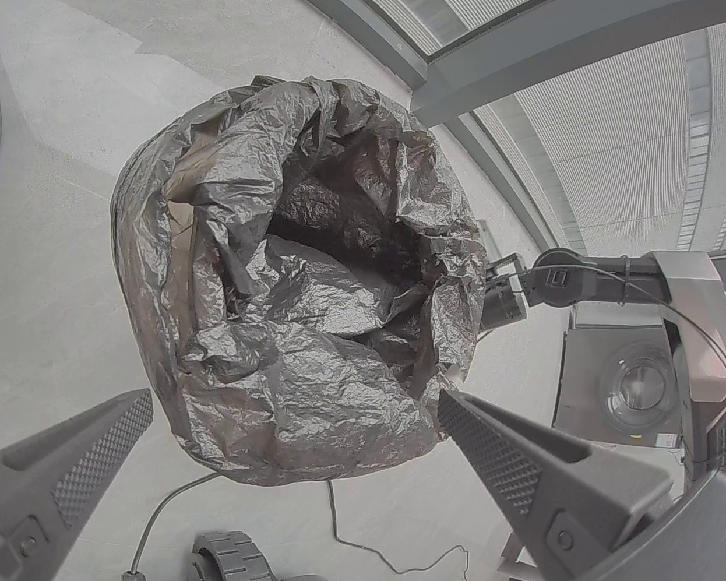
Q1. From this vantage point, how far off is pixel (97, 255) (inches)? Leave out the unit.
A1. 9.1

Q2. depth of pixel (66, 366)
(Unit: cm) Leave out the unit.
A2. 21.0

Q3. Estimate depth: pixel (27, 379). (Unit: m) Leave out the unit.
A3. 0.179

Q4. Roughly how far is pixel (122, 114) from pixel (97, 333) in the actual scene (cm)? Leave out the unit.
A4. 24.9

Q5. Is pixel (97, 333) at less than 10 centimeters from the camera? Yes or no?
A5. No

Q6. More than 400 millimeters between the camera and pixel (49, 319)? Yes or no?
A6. No

